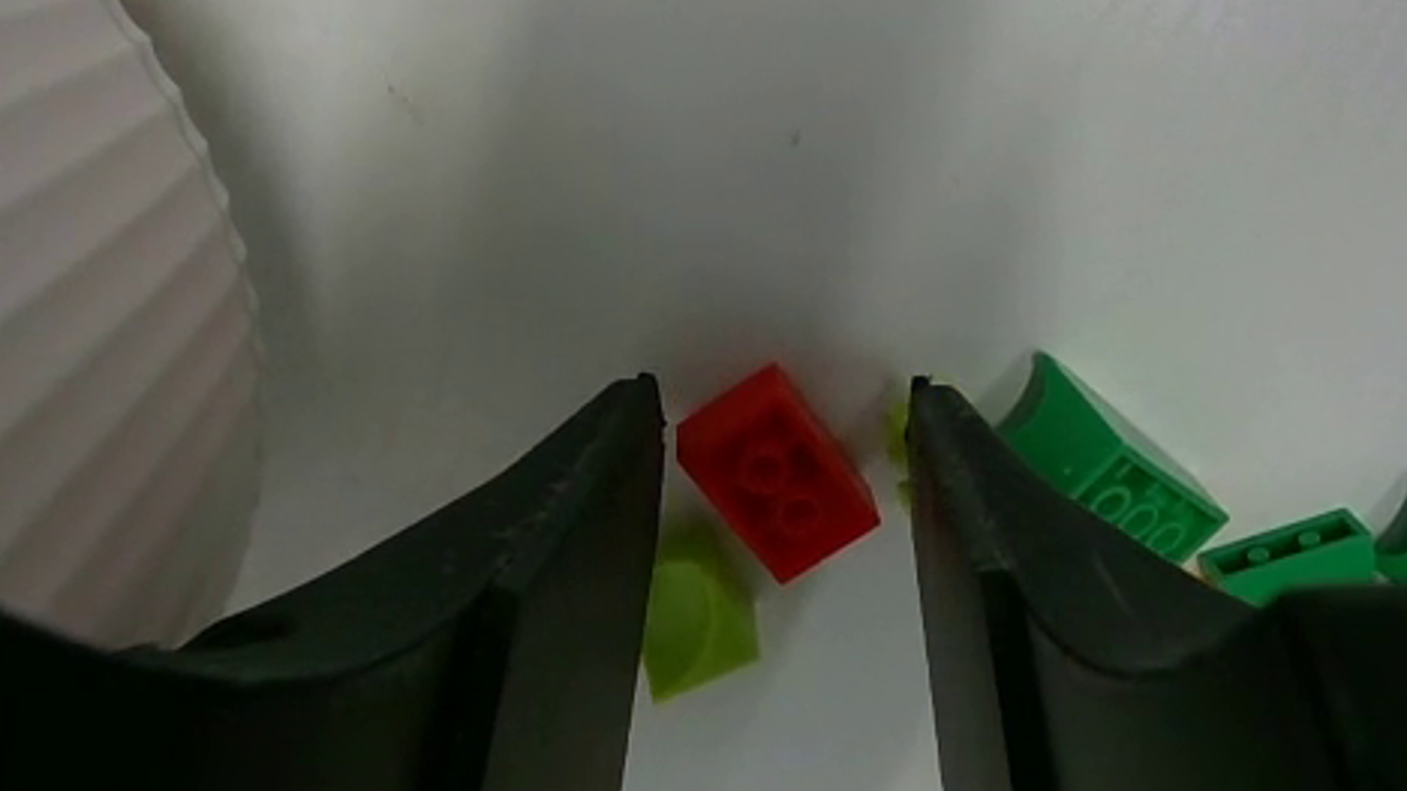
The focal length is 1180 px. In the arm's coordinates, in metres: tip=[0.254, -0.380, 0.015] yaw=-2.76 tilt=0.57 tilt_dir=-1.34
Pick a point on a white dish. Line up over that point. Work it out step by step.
White dish: at (10, 230)
Spot straight below the gripper: (779, 406)
Error right in the picture ≈ -0.055 m
Error up in the picture ≈ 0.040 m
Picture right, in the arm's axes = (cos(yaw), sin(yaw)) = (cos(-2.76), sin(-2.76)) = (-0.928, -0.372)
Picture up, in the arm's axes = (-sin(yaw), cos(yaw)) = (0.372, -0.928)
Move = error right × picture right + error up × picture up = -0.055 × (-0.928, -0.372) + 0.040 × (0.372, -0.928) = (0.066, -0.017) m
New position = tip + move = (0.254, -0.380) + (0.066, -0.017) = (0.320, -0.397) m
Length of the move = √(0.066² + (-0.017)²) = 0.068 m
Lined up already (within 0.02 m)? 0.068 ≥ 0.02, so no
